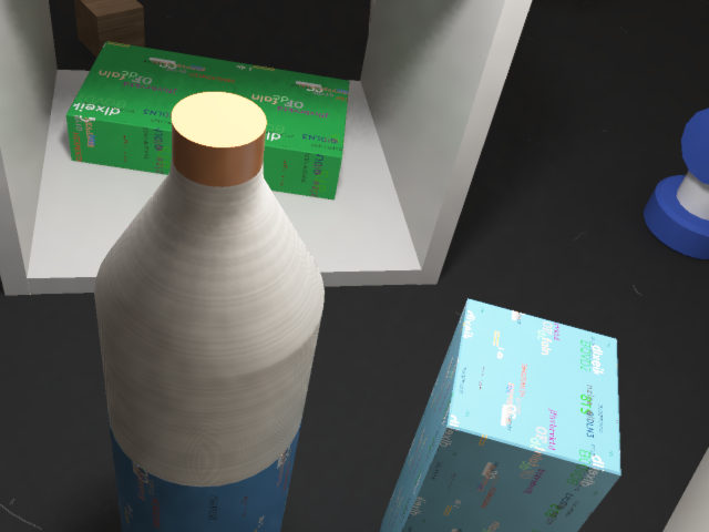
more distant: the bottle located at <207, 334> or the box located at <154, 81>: the box
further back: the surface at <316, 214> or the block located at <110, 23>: the block located at <110, 23>
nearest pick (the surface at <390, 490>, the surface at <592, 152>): the surface at <390, 490>
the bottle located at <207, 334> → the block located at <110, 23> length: 61 cm
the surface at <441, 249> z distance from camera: 63 cm
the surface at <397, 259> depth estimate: 64 cm
